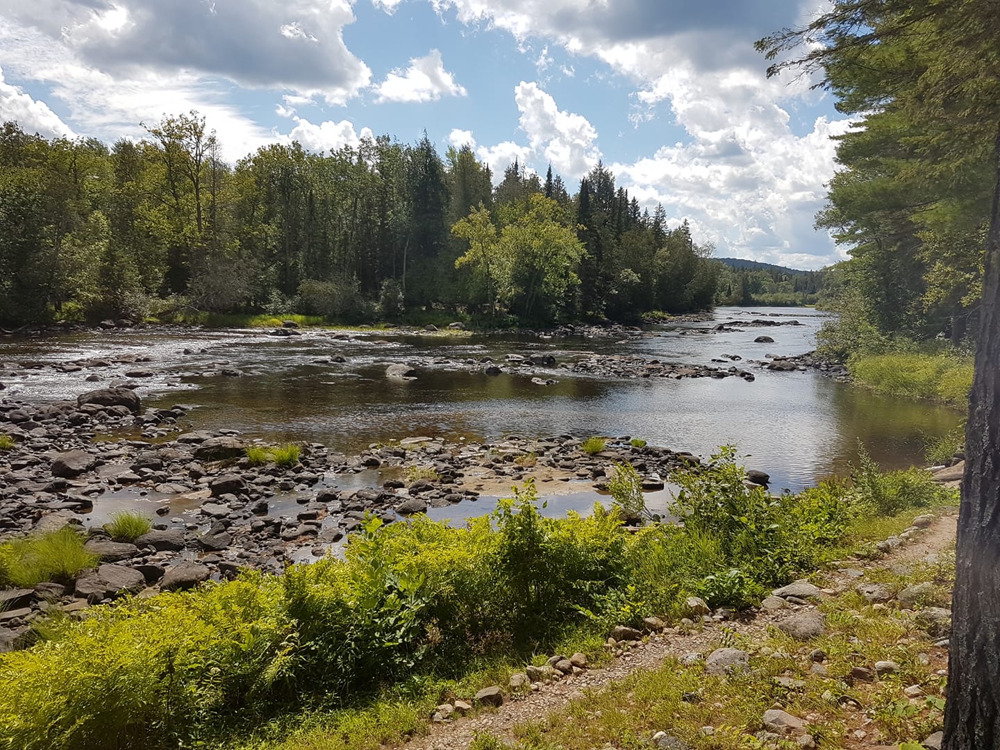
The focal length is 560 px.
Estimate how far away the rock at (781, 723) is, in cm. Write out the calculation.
Edge pixels: (762, 717), (806, 729)
Actual span ~ 38.4 cm
Apparent span = sqrt((806 - 762)**2 + (729 - 717)**2) = 46 px
Distance = focal length * actual span / apparent span = 560 * 38.4 / 46 = 467.5 cm
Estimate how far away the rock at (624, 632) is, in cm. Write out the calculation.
Edge pixels: (610, 634), (641, 632)
Actual span ~ 38.6 cm
Apparent span = sqrt((641 - 610)**2 + (634 - 632)**2) = 31 px
Distance = focal length * actual span / apparent span = 560 * 38.6 / 31 = 697.3 cm
